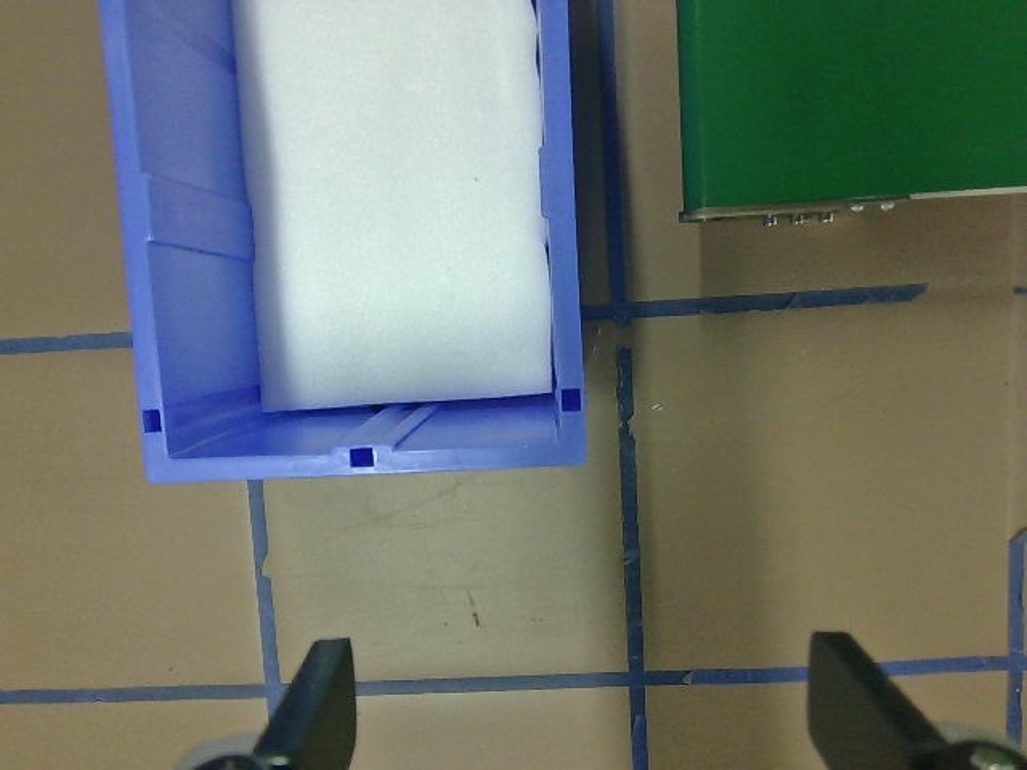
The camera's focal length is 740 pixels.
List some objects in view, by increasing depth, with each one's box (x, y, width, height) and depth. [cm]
1. blue plastic bin: [101, 0, 485, 483]; 36.1 cm
2. green box: [677, 0, 350, 220]; 37.1 cm
3. white foam sheet: [233, 0, 319, 411]; 42.1 cm

